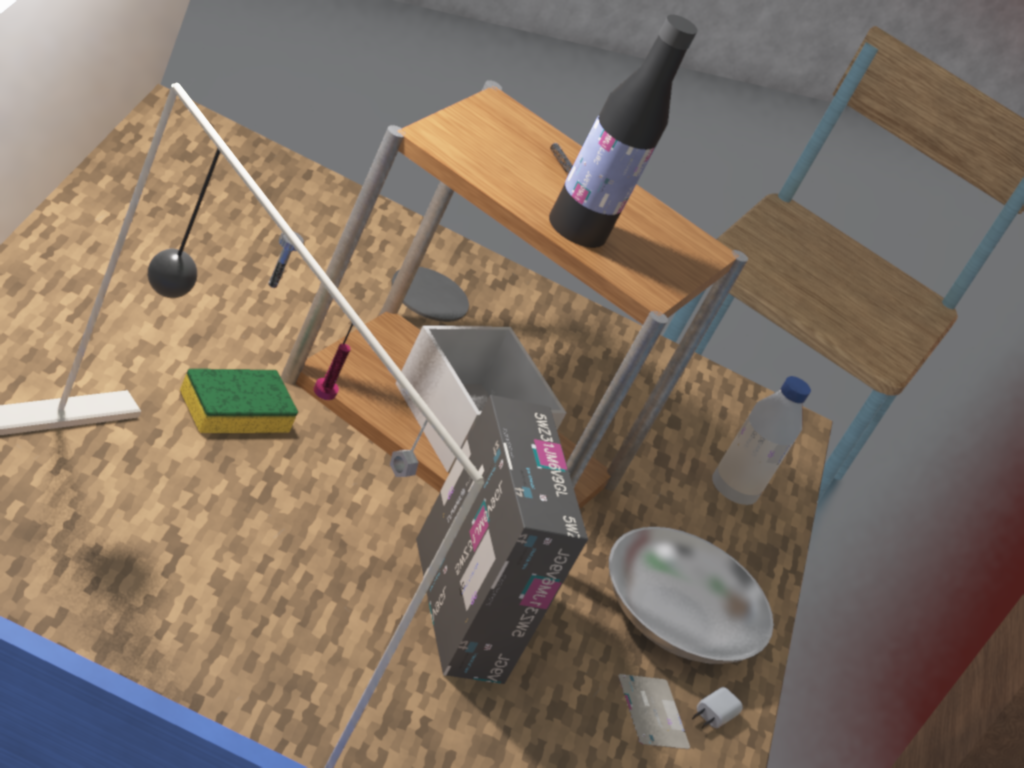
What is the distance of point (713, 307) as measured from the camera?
205.0 cm

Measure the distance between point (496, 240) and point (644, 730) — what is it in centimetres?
253.7

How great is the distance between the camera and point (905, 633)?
12.699 feet

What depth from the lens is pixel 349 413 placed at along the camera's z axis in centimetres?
209.6

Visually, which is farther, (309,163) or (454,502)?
(309,163)

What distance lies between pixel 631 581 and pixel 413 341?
371mm

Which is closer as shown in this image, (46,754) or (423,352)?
(46,754)

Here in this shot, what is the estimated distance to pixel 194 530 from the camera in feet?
6.196

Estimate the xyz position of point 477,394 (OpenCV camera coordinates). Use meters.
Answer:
(-0.037, 0.011, 2.196)

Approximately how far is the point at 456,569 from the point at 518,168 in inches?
15.58

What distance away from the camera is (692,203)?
485.7cm

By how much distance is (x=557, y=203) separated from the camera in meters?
1.918

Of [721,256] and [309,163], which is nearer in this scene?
[721,256]

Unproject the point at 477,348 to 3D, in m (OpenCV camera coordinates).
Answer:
(-0.037, -0.038, 2.169)

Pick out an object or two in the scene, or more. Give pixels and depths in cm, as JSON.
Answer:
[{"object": "coaster", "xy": [435, 296], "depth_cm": 233.9}]

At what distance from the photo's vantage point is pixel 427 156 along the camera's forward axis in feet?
6.354

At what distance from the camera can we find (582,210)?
1.895 meters

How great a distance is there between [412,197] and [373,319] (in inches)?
85.29
